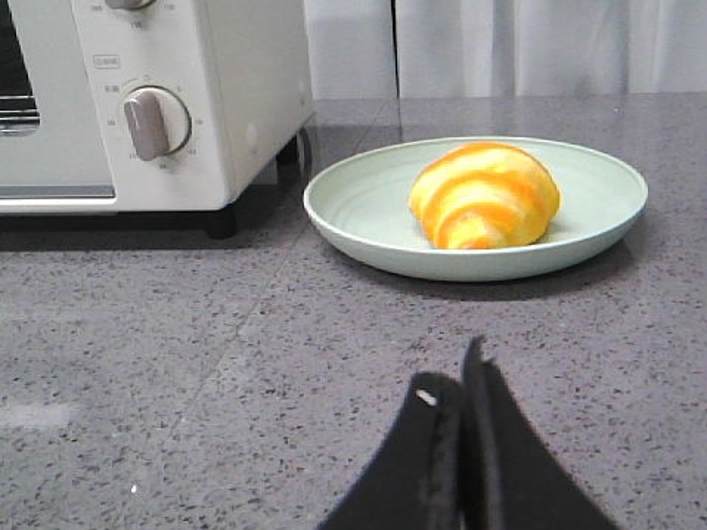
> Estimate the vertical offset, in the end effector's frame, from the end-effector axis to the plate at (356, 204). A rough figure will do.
3 inches down
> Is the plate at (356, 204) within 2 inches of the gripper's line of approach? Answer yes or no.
no
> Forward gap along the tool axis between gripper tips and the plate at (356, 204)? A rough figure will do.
about 13 inches
